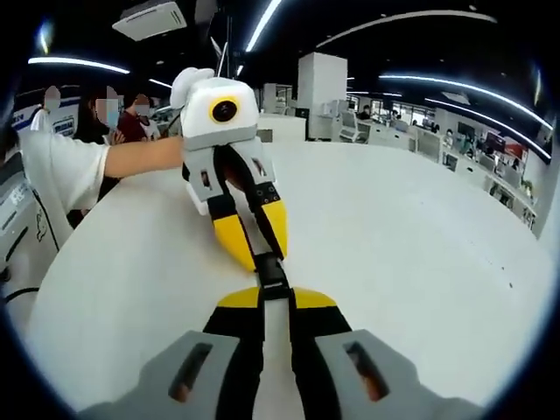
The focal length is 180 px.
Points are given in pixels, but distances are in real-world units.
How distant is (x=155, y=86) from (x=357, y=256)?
21.603 feet

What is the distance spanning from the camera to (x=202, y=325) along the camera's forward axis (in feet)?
0.34

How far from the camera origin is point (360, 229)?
0.20m

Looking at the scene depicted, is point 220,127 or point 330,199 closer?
point 220,127

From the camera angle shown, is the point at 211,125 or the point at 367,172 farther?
the point at 367,172

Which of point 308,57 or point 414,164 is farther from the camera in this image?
point 308,57

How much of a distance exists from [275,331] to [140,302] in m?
0.11

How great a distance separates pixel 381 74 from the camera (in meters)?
3.68

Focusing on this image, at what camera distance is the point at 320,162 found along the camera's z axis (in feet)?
1.39

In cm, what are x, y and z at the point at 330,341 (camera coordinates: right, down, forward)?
(1.9, 4.9, 5.5)

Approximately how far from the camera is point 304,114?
446.2 centimetres

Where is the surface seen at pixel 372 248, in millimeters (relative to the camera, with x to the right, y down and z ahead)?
(96, 38, 171)

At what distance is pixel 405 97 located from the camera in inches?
141.18

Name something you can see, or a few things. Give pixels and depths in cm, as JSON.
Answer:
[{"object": "white table", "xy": [420, 246], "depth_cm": 16.7}]

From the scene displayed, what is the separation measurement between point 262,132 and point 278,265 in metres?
2.00

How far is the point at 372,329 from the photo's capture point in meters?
0.10

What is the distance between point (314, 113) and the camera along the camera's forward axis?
4.29 metres

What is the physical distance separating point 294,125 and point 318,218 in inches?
76.69
